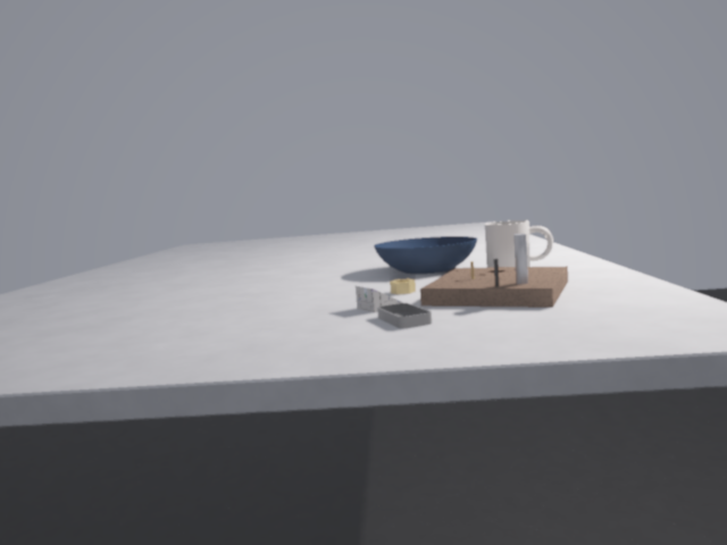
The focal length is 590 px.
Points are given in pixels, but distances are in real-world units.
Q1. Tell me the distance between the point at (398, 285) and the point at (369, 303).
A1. 0.112 m

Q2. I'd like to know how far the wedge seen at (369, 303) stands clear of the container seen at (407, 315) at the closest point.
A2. 0.025 m

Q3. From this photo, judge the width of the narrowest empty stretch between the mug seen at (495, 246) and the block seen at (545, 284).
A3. 0.070 m

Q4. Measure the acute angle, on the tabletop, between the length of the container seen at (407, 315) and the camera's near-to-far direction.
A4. 20°

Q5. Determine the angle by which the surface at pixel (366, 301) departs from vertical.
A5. 0°

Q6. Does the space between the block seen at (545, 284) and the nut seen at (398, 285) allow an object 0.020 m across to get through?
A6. Yes

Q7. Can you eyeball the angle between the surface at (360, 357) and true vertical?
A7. 90°

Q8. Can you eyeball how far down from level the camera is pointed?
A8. 8°

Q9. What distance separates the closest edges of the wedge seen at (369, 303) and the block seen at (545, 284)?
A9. 0.016 m

